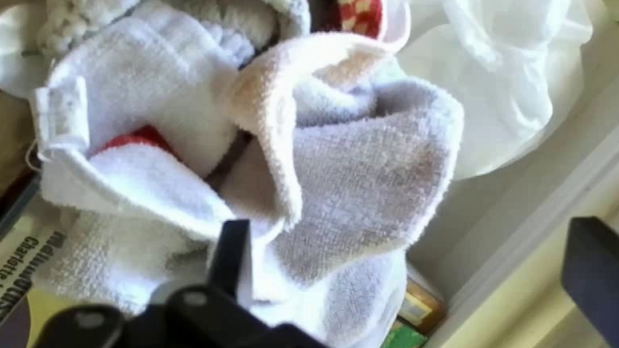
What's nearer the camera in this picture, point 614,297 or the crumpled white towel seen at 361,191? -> Point 614,297.
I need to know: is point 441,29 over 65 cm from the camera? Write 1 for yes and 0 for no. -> 0
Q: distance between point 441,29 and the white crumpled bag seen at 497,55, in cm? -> Approximately 3.4 cm.
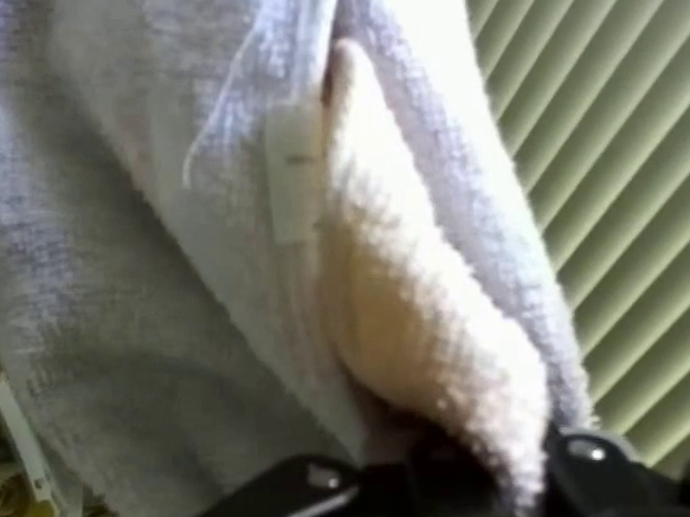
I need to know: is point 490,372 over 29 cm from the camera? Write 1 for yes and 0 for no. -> 0
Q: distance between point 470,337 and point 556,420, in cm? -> Approximately 2.5 cm.
